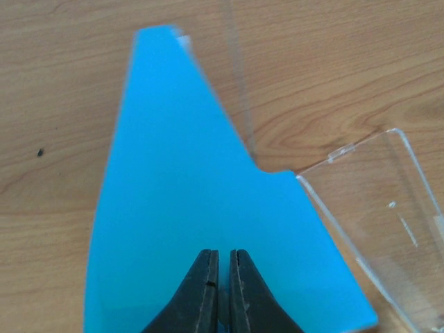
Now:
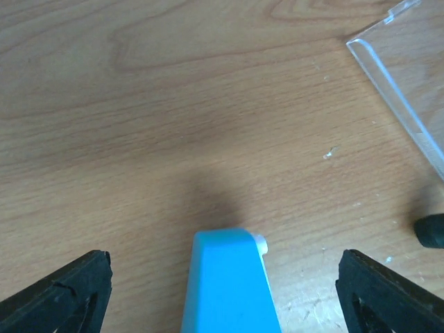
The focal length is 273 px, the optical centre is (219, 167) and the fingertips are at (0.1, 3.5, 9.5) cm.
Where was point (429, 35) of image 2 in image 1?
[368, 173]
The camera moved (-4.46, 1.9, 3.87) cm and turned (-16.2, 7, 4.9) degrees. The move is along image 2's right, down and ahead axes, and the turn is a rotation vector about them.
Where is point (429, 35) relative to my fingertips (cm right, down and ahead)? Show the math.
Match in image 1: (368, 173)
Lens distortion: small
With the camera's turn undone = (368, 173) rotated by (16.2, -7, -4.9) degrees = (329, 85)
Disparity in x = 329 - 429 = -100 px
Pixels from centre = 329 - 219 = 110 px
Depth = (focal length * move right - pixels from centre * move ahead) / disparity = (273 * (-4.46) - 110 * 3.87) / (-100) = (-1217.58 - 425.7) / (-100) = -1643.28 / (-100) = 16.4 cm
Right of the camera ~ 12.8 cm
Down from the camera ~ -8.1 cm
Offset = (right, down, depth) - fingertips = (12.8, -8.1, 16.4) - (0.1, 3.5, 9.5) = (12.7, -11.6, 6.9) cm
Would closing now pinch that exact spot? no
